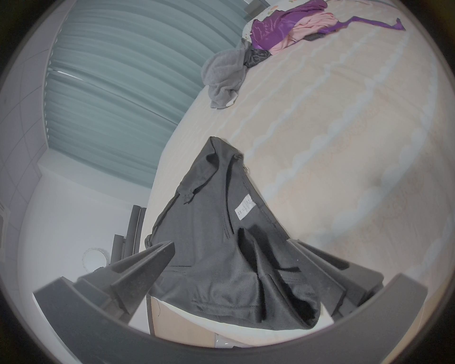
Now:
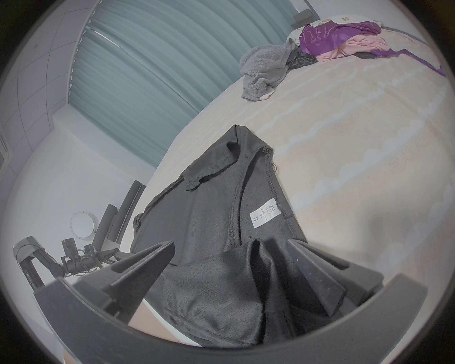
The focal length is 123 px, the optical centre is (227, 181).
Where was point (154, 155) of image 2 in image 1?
[145, 177]
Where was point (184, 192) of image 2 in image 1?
[182, 205]
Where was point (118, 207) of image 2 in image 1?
[124, 236]
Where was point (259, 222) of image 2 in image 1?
[242, 215]
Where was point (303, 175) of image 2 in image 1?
[266, 171]
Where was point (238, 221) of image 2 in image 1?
[228, 218]
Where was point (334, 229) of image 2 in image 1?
[294, 207]
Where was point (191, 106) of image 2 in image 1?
[168, 120]
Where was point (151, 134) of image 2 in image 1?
[137, 157]
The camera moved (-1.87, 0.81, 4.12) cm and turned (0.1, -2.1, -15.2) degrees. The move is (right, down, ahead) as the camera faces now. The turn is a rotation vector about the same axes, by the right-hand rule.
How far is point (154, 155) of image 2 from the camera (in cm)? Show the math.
Same point in image 1: (145, 177)
Lens distortion: too large to triangulate
Estimated depth ~ 219.8 cm
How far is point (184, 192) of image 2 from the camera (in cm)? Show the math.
Same point in image 1: (182, 205)
Lens distortion: small
With the camera's turn undone = (182, 205) rotated by (-0.1, 2.1, 15.2) degrees = (182, 193)
Shift in x = 182 - 184 = -2 px, too small to triangulate
Estimated depth ~ 28.9 cm
